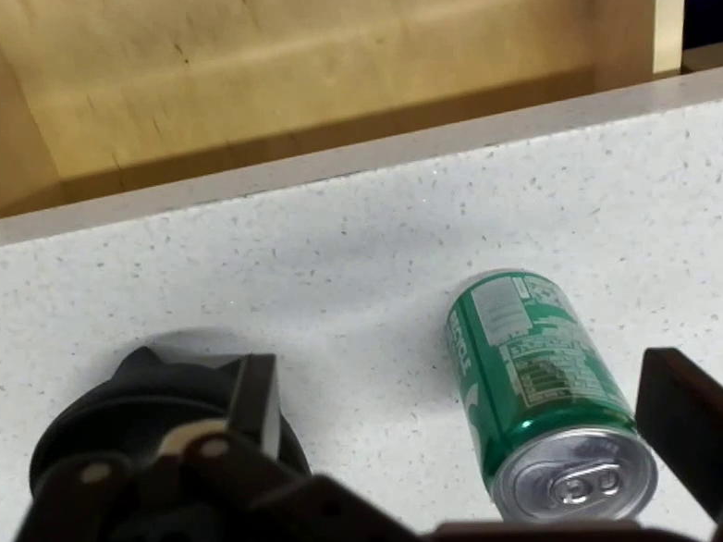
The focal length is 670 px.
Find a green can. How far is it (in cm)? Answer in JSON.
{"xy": [543, 368], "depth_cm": 23.5}
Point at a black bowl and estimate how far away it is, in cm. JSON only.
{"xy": [128, 413], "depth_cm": 27.2}
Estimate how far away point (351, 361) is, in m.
0.328
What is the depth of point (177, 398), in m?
0.261
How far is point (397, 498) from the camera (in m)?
0.380
